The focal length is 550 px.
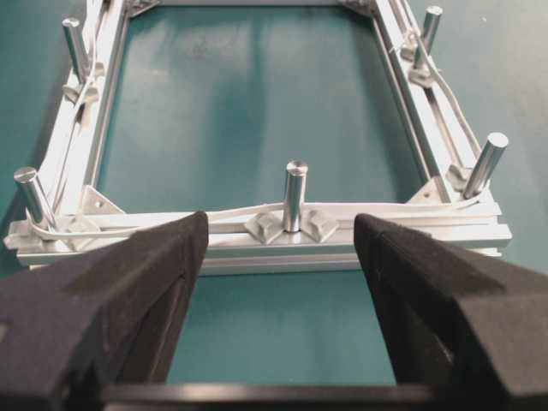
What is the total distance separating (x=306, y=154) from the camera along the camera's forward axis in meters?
0.431

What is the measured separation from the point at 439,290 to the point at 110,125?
39.0cm

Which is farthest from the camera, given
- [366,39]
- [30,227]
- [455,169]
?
[366,39]

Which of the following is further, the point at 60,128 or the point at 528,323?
the point at 60,128

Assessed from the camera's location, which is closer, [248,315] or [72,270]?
[72,270]

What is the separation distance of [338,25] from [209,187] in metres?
0.258

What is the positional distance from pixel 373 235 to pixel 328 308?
0.205m

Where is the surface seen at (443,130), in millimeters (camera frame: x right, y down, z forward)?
(136, -55, 413)

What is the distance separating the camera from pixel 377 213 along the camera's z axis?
0.350 metres

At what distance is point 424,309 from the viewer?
0.350 ft

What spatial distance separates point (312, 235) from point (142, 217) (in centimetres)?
10.7

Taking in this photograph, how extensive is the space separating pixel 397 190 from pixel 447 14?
27.1 cm

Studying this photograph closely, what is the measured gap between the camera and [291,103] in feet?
1.553

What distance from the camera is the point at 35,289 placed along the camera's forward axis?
0.304ft

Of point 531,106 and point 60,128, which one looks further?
point 531,106

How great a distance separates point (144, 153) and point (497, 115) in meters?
0.299

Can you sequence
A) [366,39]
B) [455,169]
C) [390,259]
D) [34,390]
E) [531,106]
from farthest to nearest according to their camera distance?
1. [366,39]
2. [531,106]
3. [455,169]
4. [390,259]
5. [34,390]

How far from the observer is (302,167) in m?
0.303

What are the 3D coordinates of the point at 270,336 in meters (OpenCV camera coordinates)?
(0.003, 0.080, 0.325)

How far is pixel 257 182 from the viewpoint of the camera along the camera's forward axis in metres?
0.409

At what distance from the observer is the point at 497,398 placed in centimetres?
8.1

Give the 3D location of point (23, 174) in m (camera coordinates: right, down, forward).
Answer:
(-0.130, -0.015, 0.293)

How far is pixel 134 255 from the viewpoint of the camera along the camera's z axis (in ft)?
0.373
